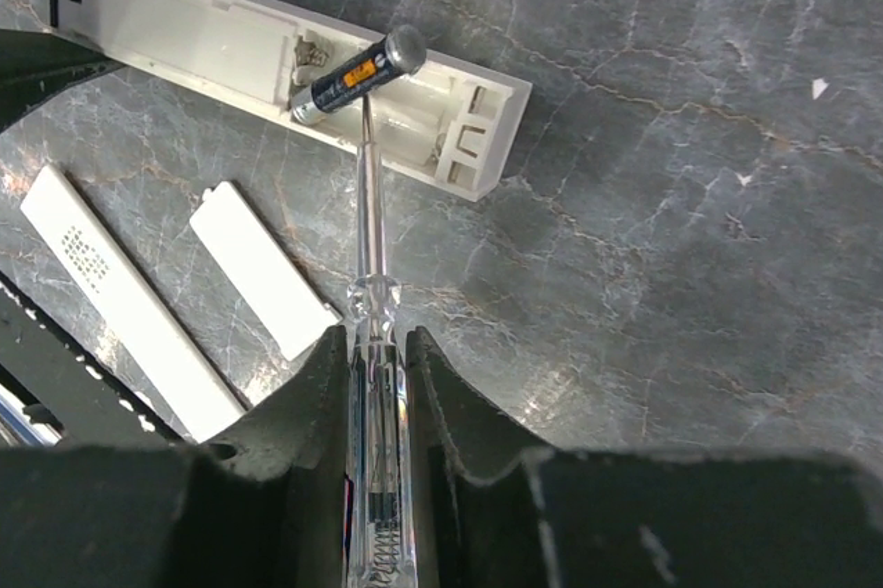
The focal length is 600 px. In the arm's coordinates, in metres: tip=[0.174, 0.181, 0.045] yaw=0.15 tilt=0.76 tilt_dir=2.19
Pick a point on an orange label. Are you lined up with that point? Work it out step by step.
Orange label: pixel (366, 68)
Spot straight below the gripper: (431, 299)
Error right in the image ≈ -0.005 m
Error up in the image ≈ 0.065 m
Image right, in the arm's axes = (cos(yaw), sin(yaw)) = (cos(0.15), sin(0.15)) = (0.989, 0.149)
Image up, in the arm's axes = (-sin(yaw), cos(yaw)) = (-0.149, 0.989)
Move = error right × image right + error up × image up = -0.005 × (0.989, 0.149) + 0.065 × (-0.149, 0.989) = (-0.015, 0.064) m
Target = tip + move = (0.174, 0.181) + (-0.015, 0.064) = (0.159, 0.245) m
Length of the move = √((-0.015)² + 0.064²) = 0.066 m
Lined up (within 0.02 m)? 0.066 ≥ 0.02, so no
